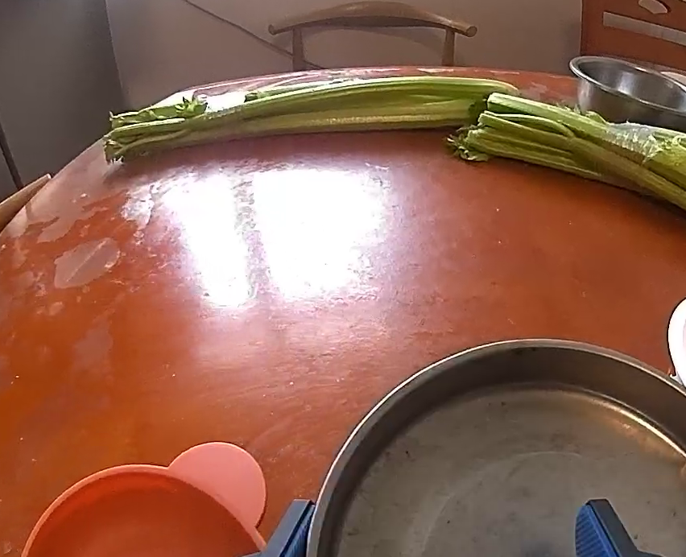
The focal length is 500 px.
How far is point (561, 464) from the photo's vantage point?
12.8 cm

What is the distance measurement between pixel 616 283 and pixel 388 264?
15.6cm

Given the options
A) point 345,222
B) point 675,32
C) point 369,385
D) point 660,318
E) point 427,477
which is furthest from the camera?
point 675,32

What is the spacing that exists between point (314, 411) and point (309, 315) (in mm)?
67

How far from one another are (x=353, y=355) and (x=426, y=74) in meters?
0.448

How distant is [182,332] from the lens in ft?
0.961

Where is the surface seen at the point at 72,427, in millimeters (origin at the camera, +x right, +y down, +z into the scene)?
(-161, 74, 247)

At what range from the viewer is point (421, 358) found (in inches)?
10.34

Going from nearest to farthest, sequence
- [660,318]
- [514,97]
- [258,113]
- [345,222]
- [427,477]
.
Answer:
[427,477]
[660,318]
[345,222]
[514,97]
[258,113]

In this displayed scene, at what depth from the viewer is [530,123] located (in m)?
0.404

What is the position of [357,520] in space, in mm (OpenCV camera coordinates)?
(2, 61, 116)

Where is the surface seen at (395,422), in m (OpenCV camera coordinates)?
(0.014, 0.038, 0.128)

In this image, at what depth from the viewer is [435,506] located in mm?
122

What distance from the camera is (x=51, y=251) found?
380 mm

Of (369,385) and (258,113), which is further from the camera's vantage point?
(258,113)

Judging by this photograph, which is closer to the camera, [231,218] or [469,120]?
[231,218]

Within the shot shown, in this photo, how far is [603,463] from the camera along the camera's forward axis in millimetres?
127

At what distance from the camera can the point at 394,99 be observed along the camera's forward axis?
1.500 ft

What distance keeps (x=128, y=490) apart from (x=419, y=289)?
0.201m

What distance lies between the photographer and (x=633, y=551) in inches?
2.94

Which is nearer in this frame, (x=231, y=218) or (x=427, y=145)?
(x=231, y=218)

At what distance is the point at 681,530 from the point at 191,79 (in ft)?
4.490

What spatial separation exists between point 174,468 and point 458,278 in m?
0.205
